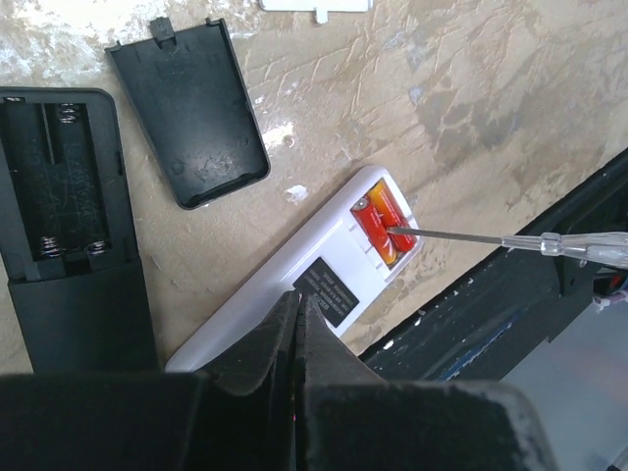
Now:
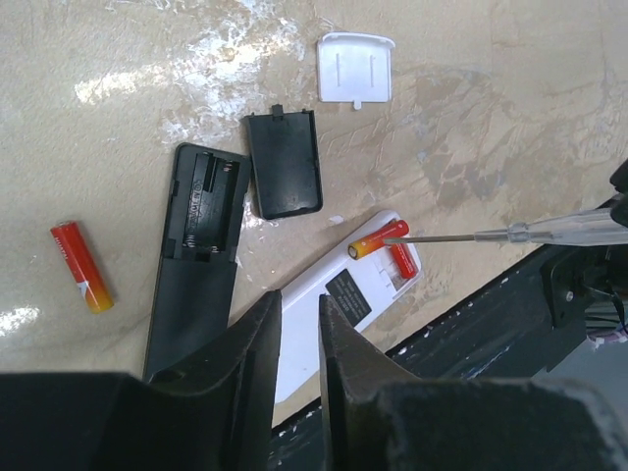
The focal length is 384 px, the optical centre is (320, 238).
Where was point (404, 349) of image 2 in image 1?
[391, 342]
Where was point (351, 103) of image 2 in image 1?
[312, 13]
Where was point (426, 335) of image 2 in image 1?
[417, 322]
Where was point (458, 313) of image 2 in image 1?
[456, 293]
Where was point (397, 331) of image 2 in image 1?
[382, 322]
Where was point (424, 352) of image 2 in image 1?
[414, 342]
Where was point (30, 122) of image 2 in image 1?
out of view
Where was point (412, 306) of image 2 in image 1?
[401, 291]
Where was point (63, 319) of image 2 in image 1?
out of view
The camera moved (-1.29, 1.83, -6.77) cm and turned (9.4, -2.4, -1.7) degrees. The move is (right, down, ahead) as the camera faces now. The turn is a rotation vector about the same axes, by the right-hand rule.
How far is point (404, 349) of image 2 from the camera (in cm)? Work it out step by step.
In image 1: (391, 342)
Lens distortion: small
Corrected for the turn = (391, 342) rotated by (-9.4, 2.4, 1.7) degrees = (408, 417)
Shift in y = 417 − 349 = 68 px
Pixels from centre = 417 − 238 = 179 px
Depth = (focal length × move down − pixels from centre × move ahead) ÷ shift = (384 × 1.83 − 179 × (-6.77)) ÷ 68 = (702.72 − (-1211.83)) ÷ 68 = 1914.55 ÷ 68 = 28.2 cm
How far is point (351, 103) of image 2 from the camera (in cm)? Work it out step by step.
In image 1: (312, 13)
Lens distortion: small
Corrected for the turn = (312, 13) rotated by (-9.4, 2.4, 1.7) degrees = (333, 91)
Shift in x = 333 − 351 = -18 px
Pixels from centre = 333 − 320 = 13 px
Depth = (focal length × move right − pixels from centre × move ahead) ÷ shift = (384 × (-1.29) − 13 × (-6.77)) ÷ (-18) = (-495.36 − (-88.01)) ÷ (-18) = -407.35 ÷ (-18) = 22.6 cm
